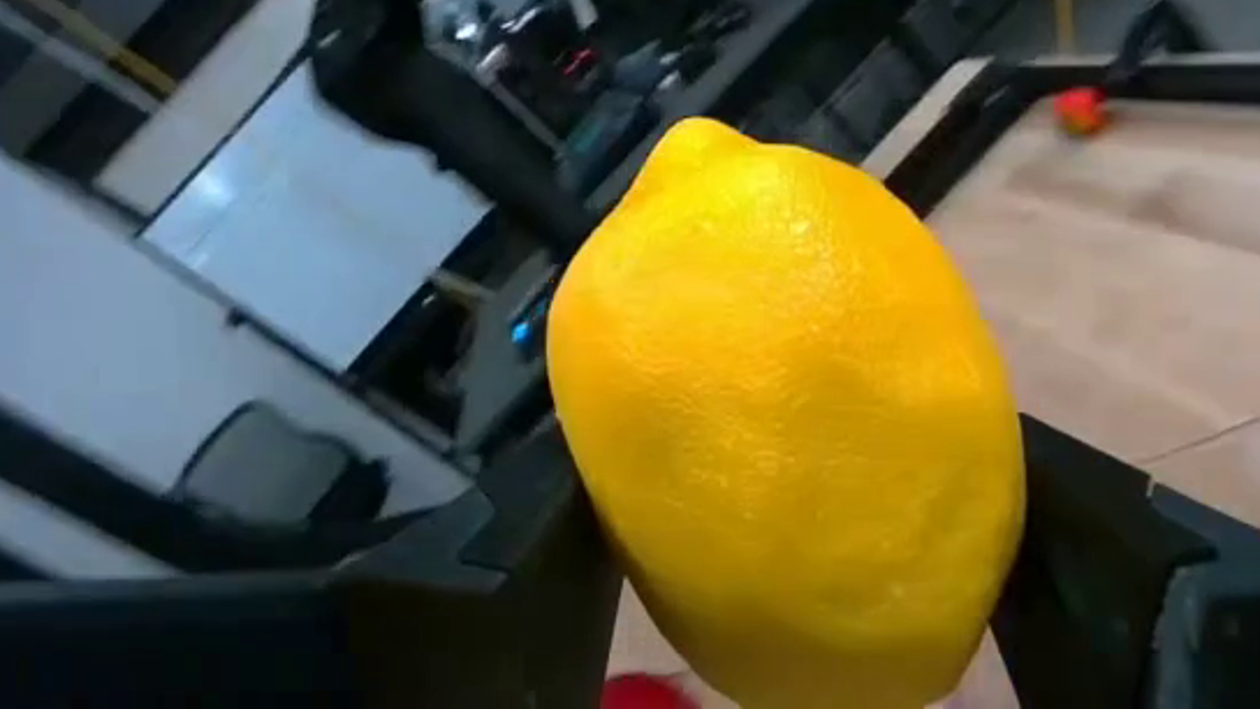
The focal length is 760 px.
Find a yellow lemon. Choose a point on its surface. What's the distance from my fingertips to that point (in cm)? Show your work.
Where the fingertips would meet: at (806, 425), depth ≈ 10.9 cm
Yellow lemon: at (779, 413), depth ≈ 7.0 cm
Forward = object depth − fingertip depth = 7.0 − 10.9 = -3.9 cm
Right of the fingertips ≈ -0.6 cm
Down from the fingertips ≈ -0.8 cm
Straight-line distance = √(forward² + right² + down²) = √((-3.9)² + (-0.6)² + (-0.8)²) = 4.0 cm
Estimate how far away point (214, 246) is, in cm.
285.5
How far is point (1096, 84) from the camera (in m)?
0.570
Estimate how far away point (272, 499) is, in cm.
285.4
